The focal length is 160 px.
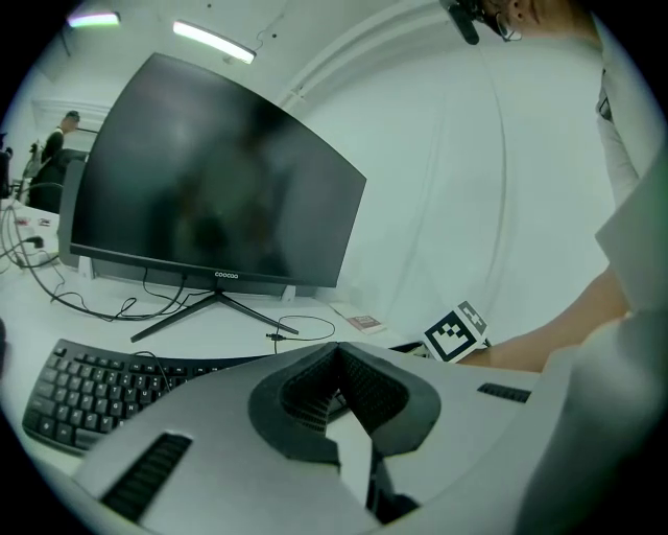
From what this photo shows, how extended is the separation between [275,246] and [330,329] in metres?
0.271

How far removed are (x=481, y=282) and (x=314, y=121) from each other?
2.265 metres

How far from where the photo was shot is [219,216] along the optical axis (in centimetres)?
22.9

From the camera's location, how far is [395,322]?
56.2cm

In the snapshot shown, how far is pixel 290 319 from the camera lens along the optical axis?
1.338 ft

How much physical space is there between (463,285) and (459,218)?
23.3 cm

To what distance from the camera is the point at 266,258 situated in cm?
31.3

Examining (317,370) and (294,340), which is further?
(294,340)

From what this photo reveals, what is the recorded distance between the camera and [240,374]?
6.1 centimetres

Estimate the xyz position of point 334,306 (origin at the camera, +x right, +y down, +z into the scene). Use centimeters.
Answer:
(-0.1, 14.9, 58.3)

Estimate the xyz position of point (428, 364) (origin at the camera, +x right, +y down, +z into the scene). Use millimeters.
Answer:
(50, 52, 70)

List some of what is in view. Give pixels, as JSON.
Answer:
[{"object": "black keyboard", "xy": [89, 393]}]

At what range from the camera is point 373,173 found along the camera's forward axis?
29.96 inches

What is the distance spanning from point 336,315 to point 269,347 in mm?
291

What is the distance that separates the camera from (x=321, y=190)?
0.355m

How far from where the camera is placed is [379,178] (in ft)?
2.391

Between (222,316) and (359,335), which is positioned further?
(359,335)

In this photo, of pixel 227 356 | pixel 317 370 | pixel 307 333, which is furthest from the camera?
pixel 307 333
